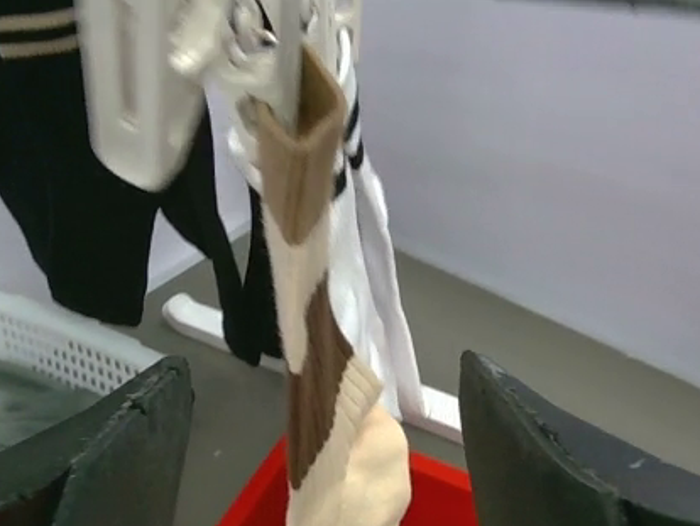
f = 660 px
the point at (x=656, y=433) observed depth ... 54cm
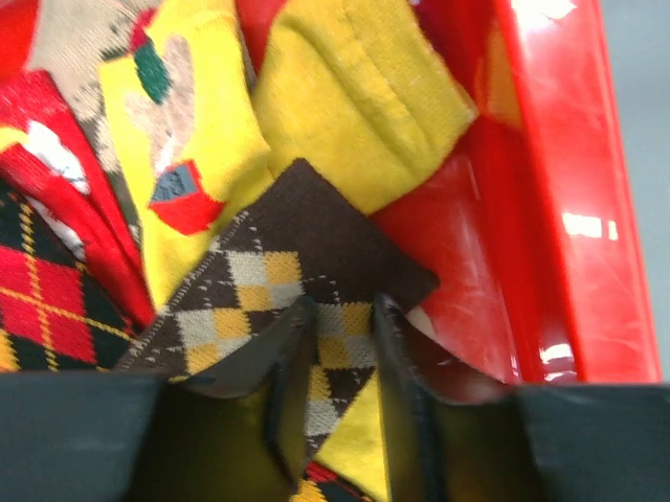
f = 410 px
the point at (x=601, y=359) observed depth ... 7cm
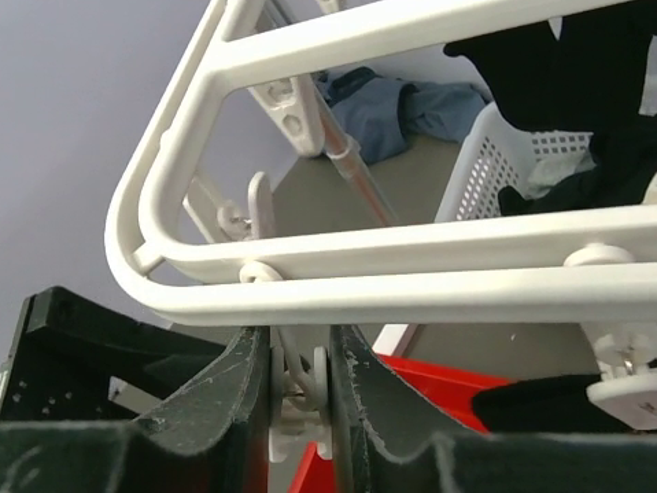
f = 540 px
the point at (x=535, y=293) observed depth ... 10cm
